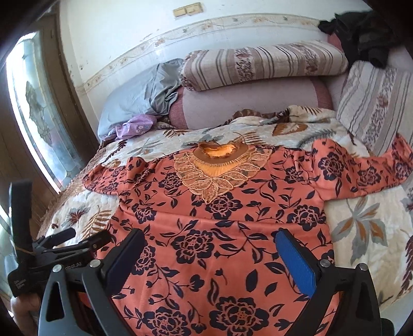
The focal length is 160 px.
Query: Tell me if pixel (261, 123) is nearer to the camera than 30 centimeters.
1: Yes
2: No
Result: 2
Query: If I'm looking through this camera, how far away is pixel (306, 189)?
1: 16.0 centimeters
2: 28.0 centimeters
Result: 2
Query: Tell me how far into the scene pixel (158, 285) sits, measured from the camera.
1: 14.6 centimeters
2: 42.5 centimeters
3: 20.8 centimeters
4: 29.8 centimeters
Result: 3
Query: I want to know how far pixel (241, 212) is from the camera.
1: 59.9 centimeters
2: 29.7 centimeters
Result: 2
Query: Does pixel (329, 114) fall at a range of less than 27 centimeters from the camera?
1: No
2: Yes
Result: 1
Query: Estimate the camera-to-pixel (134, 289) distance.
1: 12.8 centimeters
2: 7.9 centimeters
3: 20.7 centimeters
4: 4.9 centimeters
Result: 3
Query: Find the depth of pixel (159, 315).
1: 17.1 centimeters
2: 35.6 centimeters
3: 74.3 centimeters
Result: 1
